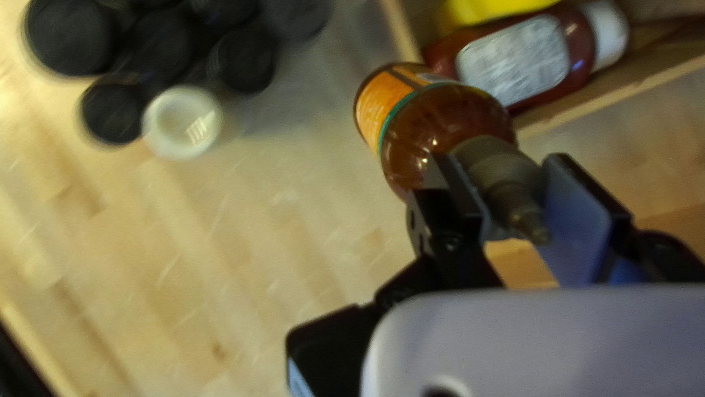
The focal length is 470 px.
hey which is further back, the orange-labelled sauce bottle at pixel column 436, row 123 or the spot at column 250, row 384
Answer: the spot at column 250, row 384
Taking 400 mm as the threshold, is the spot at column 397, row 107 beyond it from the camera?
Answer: no
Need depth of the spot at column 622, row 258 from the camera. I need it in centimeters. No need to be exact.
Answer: 13 cm
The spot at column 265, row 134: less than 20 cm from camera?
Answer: no
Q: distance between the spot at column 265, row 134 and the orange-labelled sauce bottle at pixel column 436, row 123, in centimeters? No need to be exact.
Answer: 26 cm
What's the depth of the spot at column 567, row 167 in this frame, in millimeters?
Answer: 160 mm
